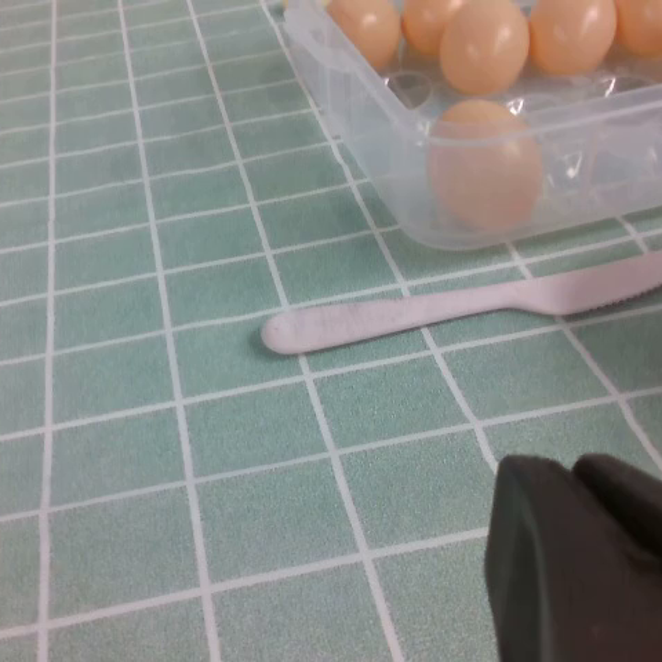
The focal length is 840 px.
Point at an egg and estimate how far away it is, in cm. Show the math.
Location: (487, 185)
Edges: (428, 165), (541, 165)
Apparent span = 541 - 428 = 113 px
Actual span ≈ 4.1 cm
Depth = focal length * actual span / apparent span = 840 * 4.1 / 113 = 30.5 cm
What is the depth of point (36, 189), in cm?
42.8
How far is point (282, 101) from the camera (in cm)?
46.6
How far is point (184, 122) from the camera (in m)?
0.463
